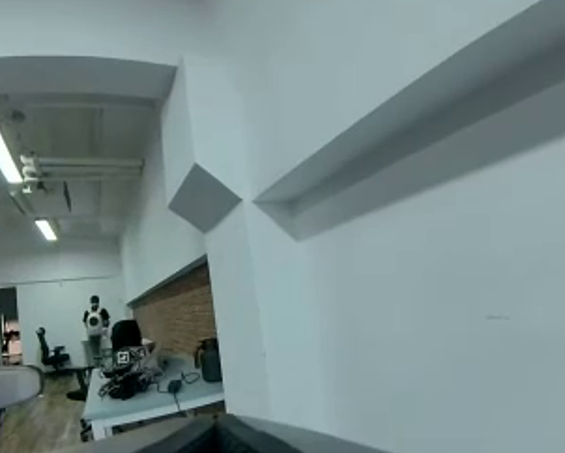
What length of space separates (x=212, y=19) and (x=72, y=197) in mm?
4134

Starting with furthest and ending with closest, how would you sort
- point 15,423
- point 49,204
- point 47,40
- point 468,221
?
point 49,204, point 15,423, point 47,40, point 468,221

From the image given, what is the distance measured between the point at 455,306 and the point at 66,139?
3954mm

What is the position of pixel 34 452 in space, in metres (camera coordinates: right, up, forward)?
(-2.112, -1.967, 1.380)

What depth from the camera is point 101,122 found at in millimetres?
2580

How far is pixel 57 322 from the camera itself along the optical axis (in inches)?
169.72

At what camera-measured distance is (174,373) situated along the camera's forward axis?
146.0 centimetres

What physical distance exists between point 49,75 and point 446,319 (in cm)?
160.8

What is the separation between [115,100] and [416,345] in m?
2.987

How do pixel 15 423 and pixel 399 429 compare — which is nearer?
pixel 399 429

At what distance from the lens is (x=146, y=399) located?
1047 mm

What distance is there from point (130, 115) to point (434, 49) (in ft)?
9.761

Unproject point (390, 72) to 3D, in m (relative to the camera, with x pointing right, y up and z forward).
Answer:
(0.219, 0.305, 0.546)

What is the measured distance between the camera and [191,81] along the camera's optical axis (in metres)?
1.018

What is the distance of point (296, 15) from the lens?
2.502 feet

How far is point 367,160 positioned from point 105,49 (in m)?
1.097

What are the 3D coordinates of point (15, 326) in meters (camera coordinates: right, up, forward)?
(-5.420, -1.920, 3.943)

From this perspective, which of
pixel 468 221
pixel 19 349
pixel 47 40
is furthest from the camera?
pixel 19 349

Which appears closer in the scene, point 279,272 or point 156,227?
point 279,272

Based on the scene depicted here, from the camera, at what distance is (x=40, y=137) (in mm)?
2614

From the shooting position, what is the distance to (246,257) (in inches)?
37.55

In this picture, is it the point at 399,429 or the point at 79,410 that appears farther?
the point at 79,410

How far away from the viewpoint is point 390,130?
675mm
